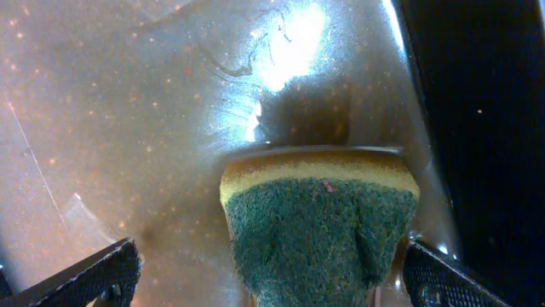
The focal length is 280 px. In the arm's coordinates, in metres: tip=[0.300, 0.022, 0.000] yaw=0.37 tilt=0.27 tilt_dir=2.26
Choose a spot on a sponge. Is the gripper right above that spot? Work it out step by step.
Sponge: at (318, 205)
Spot straight below the gripper: (269, 254)
Error right in the image ≈ 0.014 m
Error up in the image ≈ 0.026 m
Image right, in the arm's axes = (cos(yaw), sin(yaw)) = (cos(0.37), sin(0.37)) = (0.932, 0.362)
Image up, in the arm's axes = (-sin(yaw), cos(yaw)) = (-0.362, 0.932)
Move = error right · image right + error up · image up = 0.014 · (0.932, 0.362) + 0.026 · (-0.362, 0.932) = (0.004, 0.029) m
Goal = tip + move = (0.300, 0.022) + (0.004, 0.029) = (0.304, 0.051) m
Length of the move = √(0.004² + 0.029²) = 0.029 m
Lined up (within 0.02 m)? 0.029 ≥ 0.02, so no
